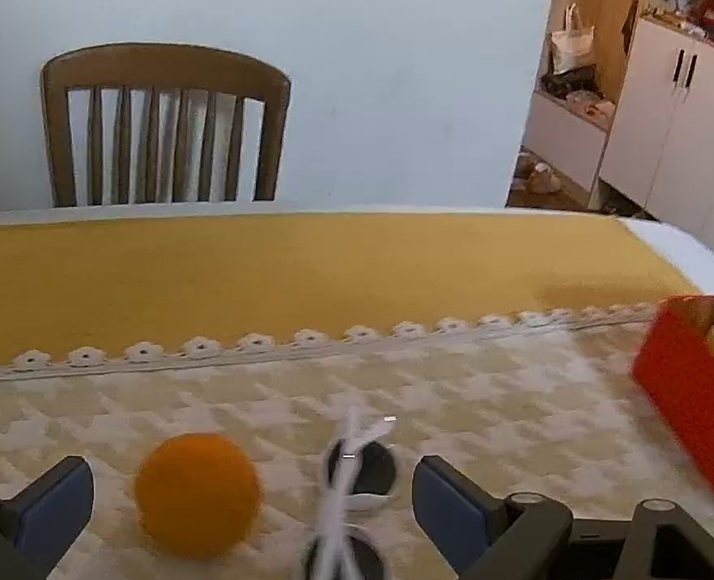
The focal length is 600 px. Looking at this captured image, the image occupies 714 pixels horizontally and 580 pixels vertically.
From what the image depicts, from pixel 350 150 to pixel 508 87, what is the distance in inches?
16.65

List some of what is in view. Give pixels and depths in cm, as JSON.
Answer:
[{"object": "wooden chair", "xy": [167, 126], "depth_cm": 106.5}, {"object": "orange ball", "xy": [197, 494], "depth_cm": 22.3}]

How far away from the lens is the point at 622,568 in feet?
0.248

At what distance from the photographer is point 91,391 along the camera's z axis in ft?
1.024

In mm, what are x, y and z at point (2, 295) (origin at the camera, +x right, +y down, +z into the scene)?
(-242, 2, 367)

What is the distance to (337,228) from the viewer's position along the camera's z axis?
1.710ft

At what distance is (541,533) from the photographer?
0.088 meters

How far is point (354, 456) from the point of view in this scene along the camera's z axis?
0.290 m

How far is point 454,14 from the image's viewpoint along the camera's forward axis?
1206 millimetres

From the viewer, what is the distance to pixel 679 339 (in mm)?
376

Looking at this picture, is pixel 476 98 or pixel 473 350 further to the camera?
pixel 476 98

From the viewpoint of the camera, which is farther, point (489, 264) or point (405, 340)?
point (489, 264)

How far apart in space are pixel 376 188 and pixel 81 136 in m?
0.653

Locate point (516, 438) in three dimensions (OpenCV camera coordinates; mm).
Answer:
(96, 86, 345)

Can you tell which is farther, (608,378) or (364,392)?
(608,378)

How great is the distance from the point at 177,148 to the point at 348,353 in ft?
2.672

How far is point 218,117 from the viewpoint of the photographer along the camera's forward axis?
104.2cm

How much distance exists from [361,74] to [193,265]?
0.893 m
